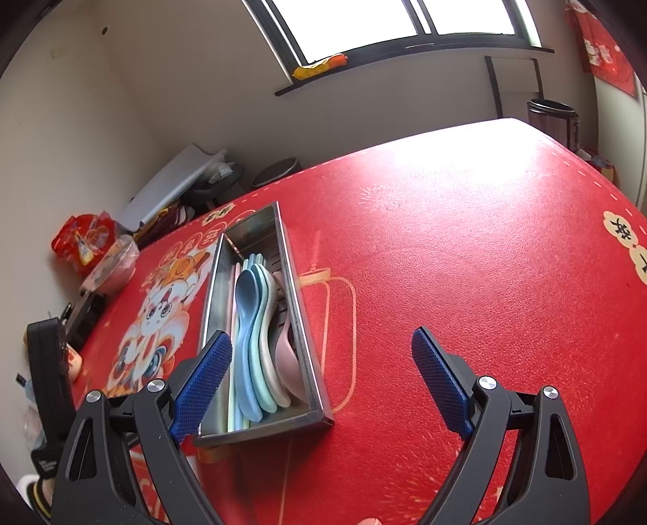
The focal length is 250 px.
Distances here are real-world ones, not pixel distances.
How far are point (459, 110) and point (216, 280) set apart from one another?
126.8 centimetres

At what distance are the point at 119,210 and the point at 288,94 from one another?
0.960 metres

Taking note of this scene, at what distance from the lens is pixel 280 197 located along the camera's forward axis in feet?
1.456

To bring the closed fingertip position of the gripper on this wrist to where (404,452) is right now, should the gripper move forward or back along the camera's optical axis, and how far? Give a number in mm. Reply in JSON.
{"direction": "back", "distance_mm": 19}

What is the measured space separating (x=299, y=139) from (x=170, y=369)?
114.0 cm

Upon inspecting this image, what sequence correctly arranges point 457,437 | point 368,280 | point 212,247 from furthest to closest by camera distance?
point 212,247, point 368,280, point 457,437

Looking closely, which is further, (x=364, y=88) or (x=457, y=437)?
(x=364, y=88)

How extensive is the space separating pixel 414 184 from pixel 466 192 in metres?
0.072

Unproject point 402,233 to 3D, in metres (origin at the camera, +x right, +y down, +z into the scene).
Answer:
(0.085, -0.036, 0.244)

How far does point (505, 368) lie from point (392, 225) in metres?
0.184

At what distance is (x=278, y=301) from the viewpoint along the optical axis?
23.8 cm

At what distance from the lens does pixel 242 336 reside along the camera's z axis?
0.202 meters

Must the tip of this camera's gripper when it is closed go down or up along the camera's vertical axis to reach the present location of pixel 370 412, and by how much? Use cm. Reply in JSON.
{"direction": "down", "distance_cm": 5.5}

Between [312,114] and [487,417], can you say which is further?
[312,114]

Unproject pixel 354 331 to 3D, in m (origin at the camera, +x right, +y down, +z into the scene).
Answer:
(0.028, 0.049, 0.189)

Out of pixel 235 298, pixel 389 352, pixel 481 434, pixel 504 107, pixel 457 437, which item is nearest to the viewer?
pixel 481 434

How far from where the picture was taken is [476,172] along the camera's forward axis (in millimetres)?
263

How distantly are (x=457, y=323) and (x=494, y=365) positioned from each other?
0.141 ft

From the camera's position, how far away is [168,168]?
3.373 feet

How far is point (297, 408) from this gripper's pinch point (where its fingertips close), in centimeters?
7.1

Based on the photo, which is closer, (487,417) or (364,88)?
(487,417)

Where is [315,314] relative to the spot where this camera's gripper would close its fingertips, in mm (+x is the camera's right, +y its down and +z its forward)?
(-4, 4, 89)

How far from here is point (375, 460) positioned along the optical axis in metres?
0.114

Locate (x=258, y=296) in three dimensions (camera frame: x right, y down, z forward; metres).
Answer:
(-0.056, 0.026, 0.226)

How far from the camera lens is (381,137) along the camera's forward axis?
3.444 feet

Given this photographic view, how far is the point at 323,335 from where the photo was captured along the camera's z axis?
198 mm

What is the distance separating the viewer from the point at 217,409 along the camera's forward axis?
15.5 cm
